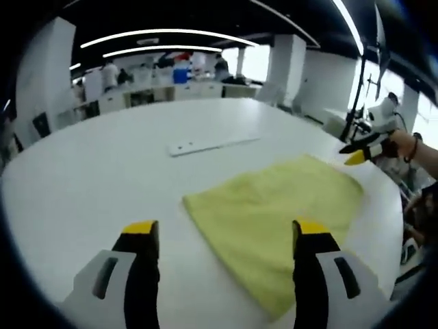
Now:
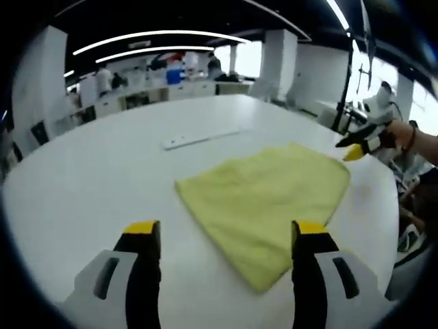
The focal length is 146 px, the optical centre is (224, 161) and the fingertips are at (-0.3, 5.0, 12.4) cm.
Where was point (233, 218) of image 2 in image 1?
[247, 242]
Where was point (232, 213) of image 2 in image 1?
[246, 235]
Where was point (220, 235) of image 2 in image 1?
[232, 259]
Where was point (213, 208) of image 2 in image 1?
[227, 230]
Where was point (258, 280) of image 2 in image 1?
[270, 306]
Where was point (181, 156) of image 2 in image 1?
[189, 164]
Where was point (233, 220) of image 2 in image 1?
[247, 243]
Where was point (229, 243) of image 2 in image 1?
[242, 269]
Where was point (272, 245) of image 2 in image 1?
[285, 270]
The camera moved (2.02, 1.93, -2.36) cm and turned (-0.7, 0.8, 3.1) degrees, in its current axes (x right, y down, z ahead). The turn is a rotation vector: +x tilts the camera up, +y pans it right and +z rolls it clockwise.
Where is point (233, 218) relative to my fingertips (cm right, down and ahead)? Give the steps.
In image 1: (247, 242)
Lens distortion: too large to triangulate
Estimated depth: about 18.6 cm
Right of the camera: about 1.2 cm
Down from the camera: about 7.8 cm
Offset = (right, down, depth) - fingertips = (1.2, 7.8, 18.6) - (-0.3, 5.0, 12.4) = (1.5, 2.8, 6.2) cm
Is that point where the fingertips would close? no
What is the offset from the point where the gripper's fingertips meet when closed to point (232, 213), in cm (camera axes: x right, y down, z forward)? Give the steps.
In image 1: (246, 235)
Lens distortion: too large to triangulate
Estimated depth: about 19.5 cm
Right of the camera: about 1.1 cm
Down from the camera: about 7.3 cm
Offset = (right, down, depth) - fingertips = (1.1, 7.3, 19.5) - (-0.3, 5.0, 12.4) = (1.4, 2.3, 7.1) cm
Is that point where the fingertips would close? no
